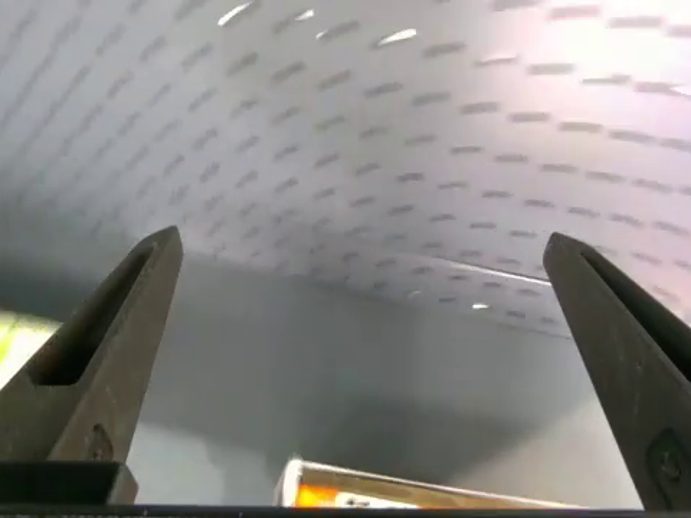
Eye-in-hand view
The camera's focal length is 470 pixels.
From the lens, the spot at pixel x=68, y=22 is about 10.0 inches away.
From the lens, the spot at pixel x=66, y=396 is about 2.8 inches away.
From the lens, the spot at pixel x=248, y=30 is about 9.4 inches away.
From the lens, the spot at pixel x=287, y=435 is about 11.6 inches away.
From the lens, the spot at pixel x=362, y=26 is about 9.0 inches away.
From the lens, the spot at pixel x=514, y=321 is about 13.9 inches away.
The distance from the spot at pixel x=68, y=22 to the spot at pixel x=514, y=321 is 13.5 inches.
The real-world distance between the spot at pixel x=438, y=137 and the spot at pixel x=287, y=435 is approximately 7.9 inches.
